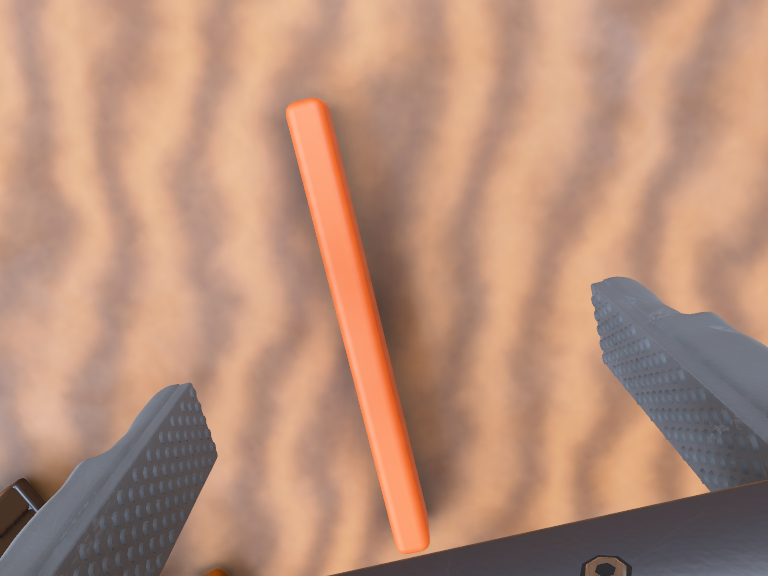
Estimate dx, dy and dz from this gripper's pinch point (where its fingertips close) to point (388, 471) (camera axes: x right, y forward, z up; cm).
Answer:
(-0.2, 7.3, -4.7)

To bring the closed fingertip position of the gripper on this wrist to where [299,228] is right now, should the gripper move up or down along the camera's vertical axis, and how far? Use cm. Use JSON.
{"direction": "up", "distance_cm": 4.7}

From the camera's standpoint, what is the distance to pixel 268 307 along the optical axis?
0.884 ft

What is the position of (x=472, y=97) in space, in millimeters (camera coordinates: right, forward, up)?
(33, 250, 71)

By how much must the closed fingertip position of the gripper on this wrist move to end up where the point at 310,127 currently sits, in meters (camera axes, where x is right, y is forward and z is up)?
(-0.029, 0.046, 0.079)

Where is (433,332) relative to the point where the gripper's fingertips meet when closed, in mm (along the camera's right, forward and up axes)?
(16, 86, 5)

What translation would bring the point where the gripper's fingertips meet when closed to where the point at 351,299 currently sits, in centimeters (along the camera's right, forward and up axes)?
(-1.5, 5.9, 1.9)

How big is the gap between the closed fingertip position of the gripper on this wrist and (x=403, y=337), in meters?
0.09

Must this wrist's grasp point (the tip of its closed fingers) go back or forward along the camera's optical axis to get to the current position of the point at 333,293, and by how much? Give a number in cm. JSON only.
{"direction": "forward", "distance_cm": 6.0}

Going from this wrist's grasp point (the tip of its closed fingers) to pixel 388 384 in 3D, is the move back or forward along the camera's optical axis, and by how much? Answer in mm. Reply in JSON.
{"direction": "forward", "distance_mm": 67}

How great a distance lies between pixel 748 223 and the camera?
0.846 ft

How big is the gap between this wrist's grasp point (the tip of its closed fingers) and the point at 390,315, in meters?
0.09

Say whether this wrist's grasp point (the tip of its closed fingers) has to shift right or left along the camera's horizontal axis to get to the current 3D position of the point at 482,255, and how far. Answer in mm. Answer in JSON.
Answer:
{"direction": "right", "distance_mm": 35}

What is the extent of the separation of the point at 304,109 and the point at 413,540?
0.17 meters

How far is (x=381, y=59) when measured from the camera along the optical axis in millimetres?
248

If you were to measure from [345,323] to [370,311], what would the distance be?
0.01m

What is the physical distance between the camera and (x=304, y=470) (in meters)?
0.28

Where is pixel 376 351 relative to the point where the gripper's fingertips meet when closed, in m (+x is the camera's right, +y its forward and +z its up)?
(-0.006, 0.063, 0.000)

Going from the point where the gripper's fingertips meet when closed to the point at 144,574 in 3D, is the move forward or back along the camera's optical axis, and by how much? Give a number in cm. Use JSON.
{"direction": "back", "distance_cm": 4.9}
